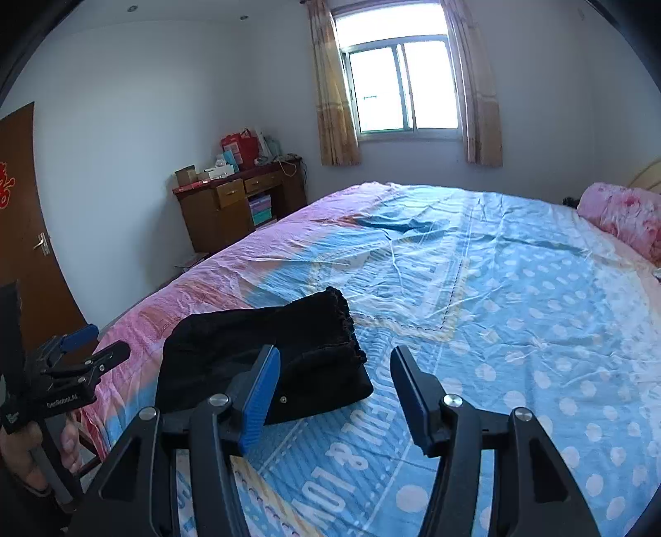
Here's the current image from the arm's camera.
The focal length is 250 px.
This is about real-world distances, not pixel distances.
Operator: Judging from the image, how far is the point at (211, 185) from the point at (226, 136)?
Robot: 87 cm.
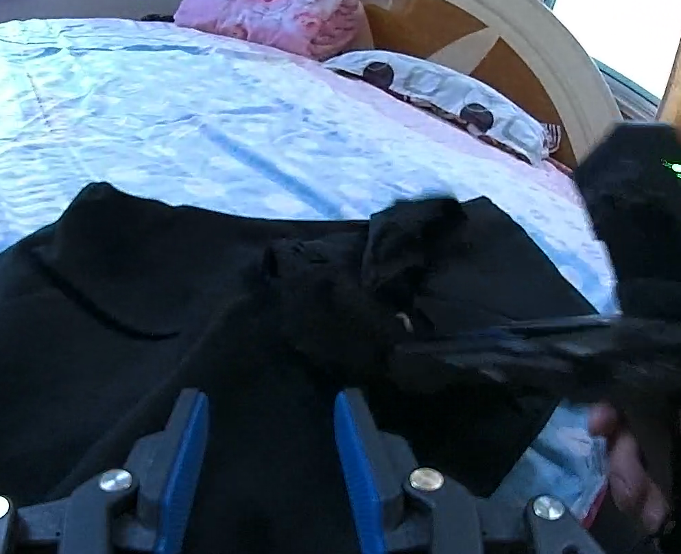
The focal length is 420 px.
Operator: Judging from the image, how far is the point at (66, 366) from the point at (201, 1)?
Robot: 145 cm.
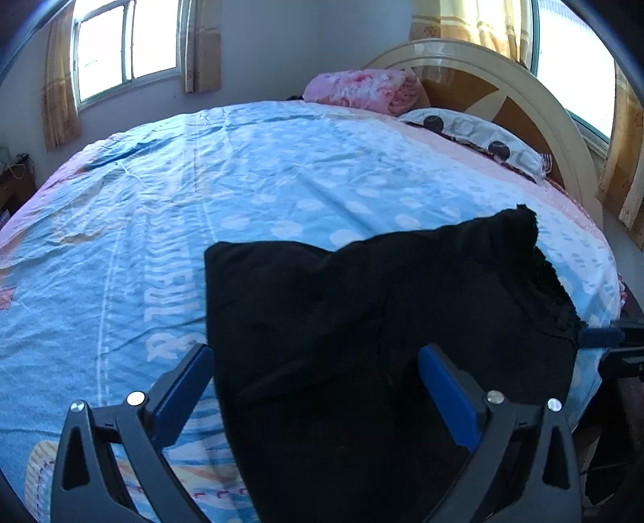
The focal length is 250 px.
Operator: Judging from the image, how far is the point at (428, 142) from the point at (187, 120)?
Robot: 90 cm.
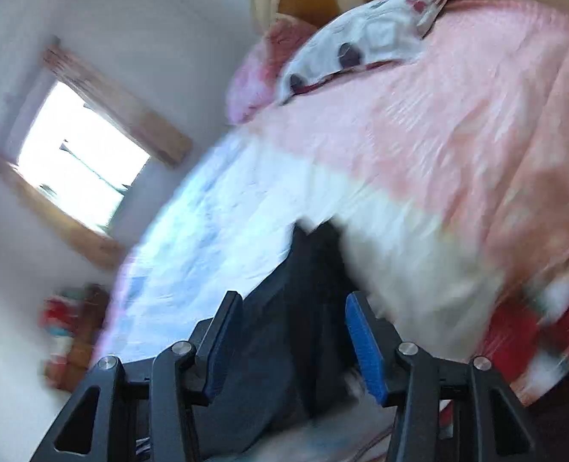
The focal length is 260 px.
Operator: Judging from the image, how far is the point at (203, 240) from the point at (456, 145)?
Robot: 60 cm.
